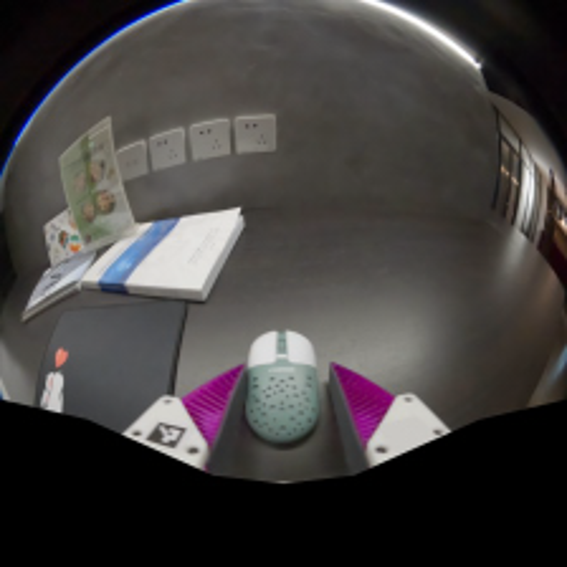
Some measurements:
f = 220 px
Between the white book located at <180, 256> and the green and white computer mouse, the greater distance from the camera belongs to the white book.
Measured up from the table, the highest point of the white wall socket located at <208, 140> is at 228 mm.
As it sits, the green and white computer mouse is 32 mm tall.
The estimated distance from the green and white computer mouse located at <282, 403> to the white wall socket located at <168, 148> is 520 mm.
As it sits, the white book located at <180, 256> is 38 mm tall.
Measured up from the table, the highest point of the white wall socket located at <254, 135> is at 227 mm.
